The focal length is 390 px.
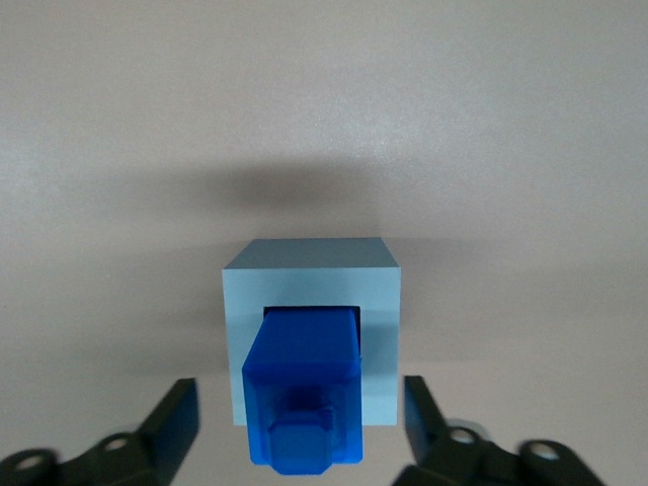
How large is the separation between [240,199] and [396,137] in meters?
0.115

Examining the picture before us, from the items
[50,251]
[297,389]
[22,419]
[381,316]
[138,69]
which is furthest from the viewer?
[22,419]

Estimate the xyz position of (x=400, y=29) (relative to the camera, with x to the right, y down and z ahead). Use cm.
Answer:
(4.7, -13.9, 25.1)

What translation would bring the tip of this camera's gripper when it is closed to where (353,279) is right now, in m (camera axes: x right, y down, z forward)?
(0.023, -0.035, 0.044)

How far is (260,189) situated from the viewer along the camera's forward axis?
27.1cm

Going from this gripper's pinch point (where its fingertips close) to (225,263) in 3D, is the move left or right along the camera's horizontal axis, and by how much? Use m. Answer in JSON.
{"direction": "left", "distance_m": 0.064}

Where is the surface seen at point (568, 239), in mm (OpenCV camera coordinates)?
(171, -3, 275)

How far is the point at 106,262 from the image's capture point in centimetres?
28.1

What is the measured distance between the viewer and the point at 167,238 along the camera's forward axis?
10.93 inches

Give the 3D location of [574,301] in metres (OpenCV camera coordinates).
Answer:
(0.181, 0.042, 0.284)

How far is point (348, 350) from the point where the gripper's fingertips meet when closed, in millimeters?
21

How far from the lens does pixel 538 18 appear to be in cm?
24.9

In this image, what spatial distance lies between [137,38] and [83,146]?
81 millimetres

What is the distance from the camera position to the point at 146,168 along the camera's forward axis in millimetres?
269

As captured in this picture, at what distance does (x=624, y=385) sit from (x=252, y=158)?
326mm

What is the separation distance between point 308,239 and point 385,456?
7.31 inches

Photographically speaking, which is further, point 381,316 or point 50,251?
point 50,251

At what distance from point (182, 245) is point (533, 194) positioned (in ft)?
0.818

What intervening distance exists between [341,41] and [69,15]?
0.178m

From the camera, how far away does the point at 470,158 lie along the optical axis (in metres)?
0.266

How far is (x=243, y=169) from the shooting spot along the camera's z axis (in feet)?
0.880

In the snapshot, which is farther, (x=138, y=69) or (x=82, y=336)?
(x=82, y=336)

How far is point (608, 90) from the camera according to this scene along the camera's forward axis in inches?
10.12

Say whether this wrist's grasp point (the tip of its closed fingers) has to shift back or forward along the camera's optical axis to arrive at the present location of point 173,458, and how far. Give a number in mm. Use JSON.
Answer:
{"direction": "back", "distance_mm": 36}

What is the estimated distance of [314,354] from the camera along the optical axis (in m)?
0.157

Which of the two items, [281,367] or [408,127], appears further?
[408,127]

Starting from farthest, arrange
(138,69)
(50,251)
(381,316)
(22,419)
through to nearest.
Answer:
(22,419) → (50,251) → (138,69) → (381,316)
